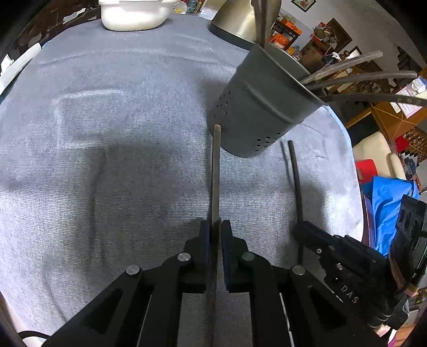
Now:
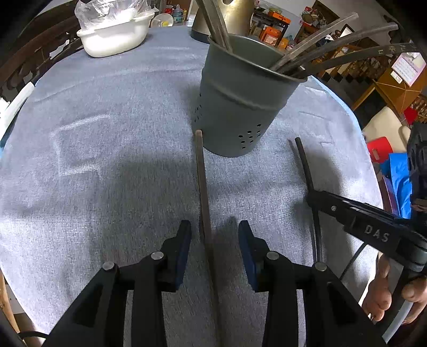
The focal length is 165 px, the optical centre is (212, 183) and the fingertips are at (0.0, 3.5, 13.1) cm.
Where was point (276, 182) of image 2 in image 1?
[278, 187]
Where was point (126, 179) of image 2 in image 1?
[137, 163]
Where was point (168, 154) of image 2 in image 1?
[182, 144]
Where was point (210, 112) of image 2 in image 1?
[236, 111]
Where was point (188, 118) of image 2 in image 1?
[204, 111]
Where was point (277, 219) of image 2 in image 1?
[276, 221]
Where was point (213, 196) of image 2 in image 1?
[224, 192]
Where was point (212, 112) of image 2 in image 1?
[237, 111]
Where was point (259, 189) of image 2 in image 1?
[264, 191]
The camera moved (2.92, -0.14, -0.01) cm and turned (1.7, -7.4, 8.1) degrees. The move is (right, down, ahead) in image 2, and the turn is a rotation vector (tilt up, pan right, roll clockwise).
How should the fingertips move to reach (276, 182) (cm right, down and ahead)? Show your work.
Same point in image 1: (278, 187)
Lens distortion: small
Without the rotation = (278, 187) rotated by (-1.7, 7.4, -8.1) degrees = (304, 181)
Disparity in x = 304 - 276 = 28 px
Pixels from centre = 304 - 212 = 92 px
Depth = (focal length × move right - pixels from centre × move ahead) / disparity = (165 × 2.92 - 92 × (-0.01)) / 28 = (481.8 - (-0.92)) / 28 = 482.72 / 28 = 17.2 cm
Right of the camera ≈ 7.0 cm
Down from the camera ≈ -0.2 cm
From the fingertips = (right, down, depth) - fingertips = (7.0, -0.2, 17.2) - (0.0, 3.5, 13.1) = (7.0, -3.7, 4.1) cm
Between the fingers? no
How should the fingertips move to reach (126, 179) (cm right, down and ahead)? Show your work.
Same point in image 1: (137, 163)
Lens distortion: too large to triangulate
Depth by eye ≈ 13.0 cm
Right of the camera ≈ -7.5 cm
Down from the camera ≈ -0.4 cm
From the fingertips = (right, down, depth) - fingertips = (-7.5, -0.4, 13.0) - (0.0, 3.5, 13.1) = (-7.5, -3.9, -0.1) cm
Between the fingers? no
